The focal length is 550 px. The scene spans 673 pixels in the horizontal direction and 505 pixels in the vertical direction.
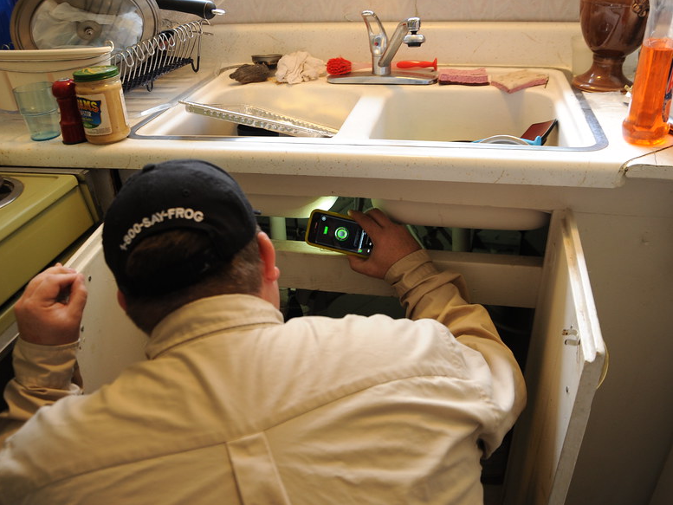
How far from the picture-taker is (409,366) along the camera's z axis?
580 mm

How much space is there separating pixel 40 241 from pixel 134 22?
0.57m

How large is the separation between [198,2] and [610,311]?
3.48ft

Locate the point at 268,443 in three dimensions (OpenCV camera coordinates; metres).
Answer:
(-0.06, 0.18, 0.51)

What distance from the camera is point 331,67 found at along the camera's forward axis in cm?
137

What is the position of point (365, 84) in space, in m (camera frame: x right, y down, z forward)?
(0.07, -0.41, 1.33)

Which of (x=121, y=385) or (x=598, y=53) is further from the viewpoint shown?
(x=598, y=53)

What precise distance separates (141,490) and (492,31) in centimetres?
131

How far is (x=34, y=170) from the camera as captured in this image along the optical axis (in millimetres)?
1005

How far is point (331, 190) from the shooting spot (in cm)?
99

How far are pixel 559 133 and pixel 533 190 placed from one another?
9.4 inches

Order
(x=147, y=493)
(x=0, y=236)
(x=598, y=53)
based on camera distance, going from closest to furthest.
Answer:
(x=147, y=493), (x=0, y=236), (x=598, y=53)

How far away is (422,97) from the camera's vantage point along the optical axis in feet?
4.28

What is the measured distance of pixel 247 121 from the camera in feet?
3.50

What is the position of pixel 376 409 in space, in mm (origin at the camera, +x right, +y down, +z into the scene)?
(39, 155, 548)

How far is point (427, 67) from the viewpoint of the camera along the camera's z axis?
4.56ft

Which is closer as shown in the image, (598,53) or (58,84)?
(58,84)

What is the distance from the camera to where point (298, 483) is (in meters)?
0.51

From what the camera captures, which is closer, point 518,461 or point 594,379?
point 594,379

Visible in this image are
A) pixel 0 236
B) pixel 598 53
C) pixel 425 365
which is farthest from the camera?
pixel 598 53

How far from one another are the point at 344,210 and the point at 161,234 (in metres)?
0.82

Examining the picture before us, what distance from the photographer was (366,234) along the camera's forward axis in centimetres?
103

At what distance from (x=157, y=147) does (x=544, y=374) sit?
764 millimetres
